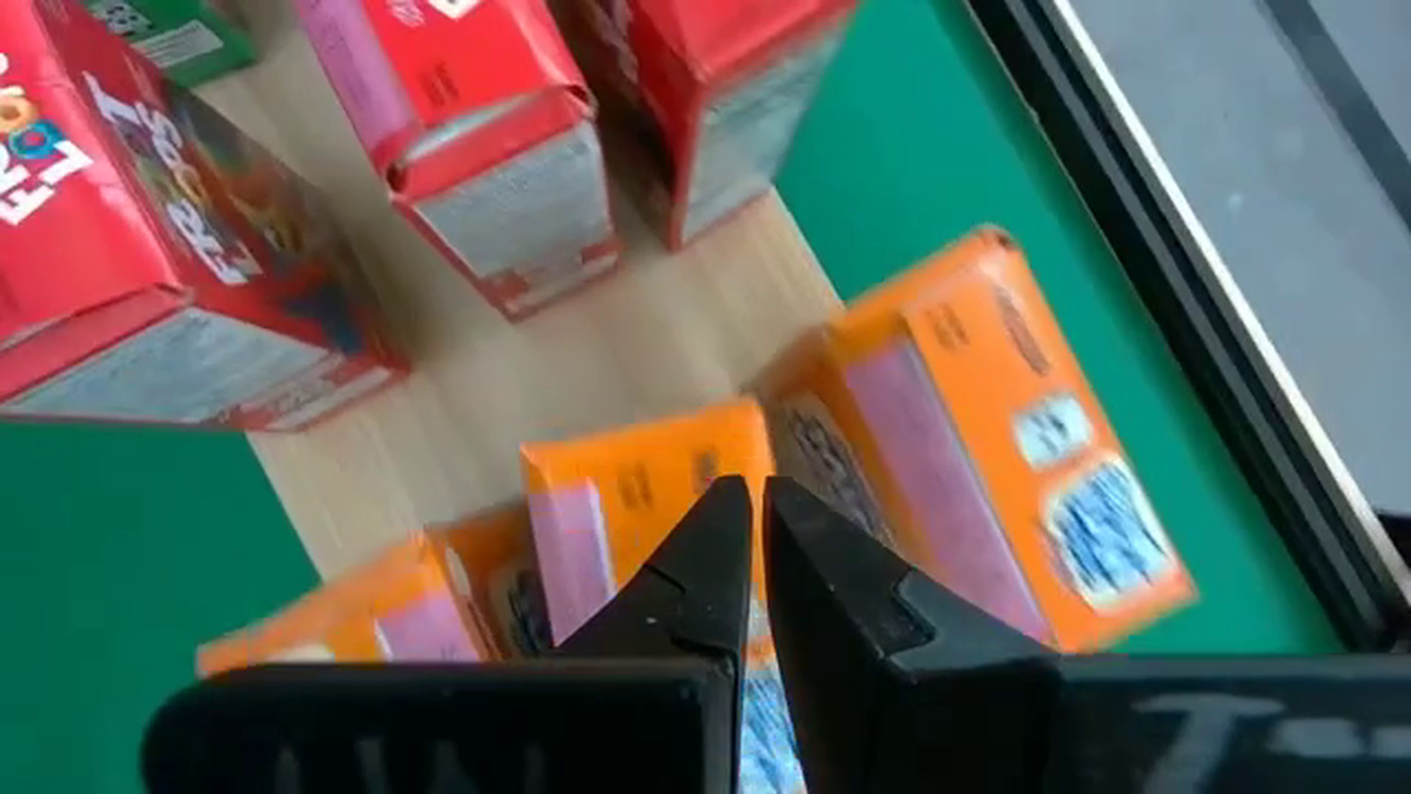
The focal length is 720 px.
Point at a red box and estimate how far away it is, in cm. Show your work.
Location: (453, 73)
Edge pixels: (382, 173), (579, 74)
Size in the image = √((579 - 382)² + (173 - 74)²) = 220 px
True size ≈ 3.7 cm
Depth = focal length · true size / size in the image = 720 · 3.7 / 220 = 12.1 cm
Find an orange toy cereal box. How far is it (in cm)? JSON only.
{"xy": [437, 603], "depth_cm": 11.5}
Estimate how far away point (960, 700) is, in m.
0.05
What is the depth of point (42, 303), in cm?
11.4
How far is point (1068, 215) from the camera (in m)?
0.31
